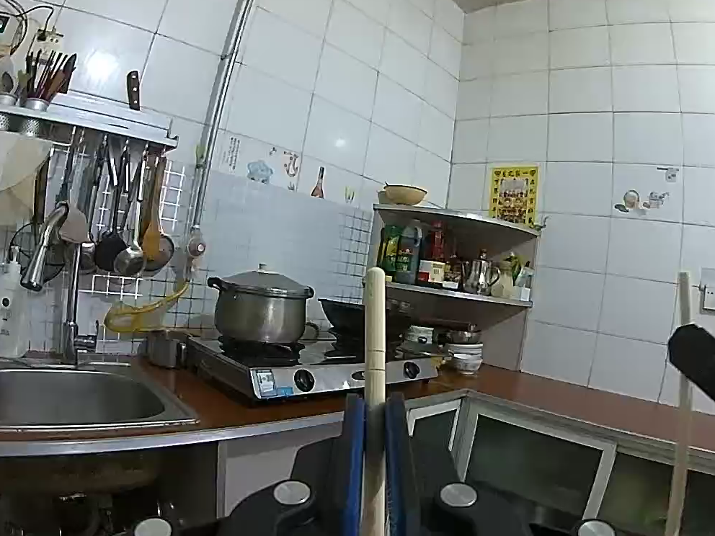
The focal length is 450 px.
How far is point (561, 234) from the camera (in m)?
1.84
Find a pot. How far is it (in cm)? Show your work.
Location: (259, 303)
Opposite edges: (216, 303), (305, 303)
Size in the image = 305 - 216 = 89 px
Physical size ≈ 23.0 cm
Depth = focal length * physical size / size in the image = 450 * 23.0 / 89 = 116.3 cm
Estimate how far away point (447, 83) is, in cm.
217.0
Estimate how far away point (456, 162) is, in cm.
222.6
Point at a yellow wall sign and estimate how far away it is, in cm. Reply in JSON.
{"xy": [511, 183], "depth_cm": 201.3}
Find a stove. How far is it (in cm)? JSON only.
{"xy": [315, 368], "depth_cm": 106.9}
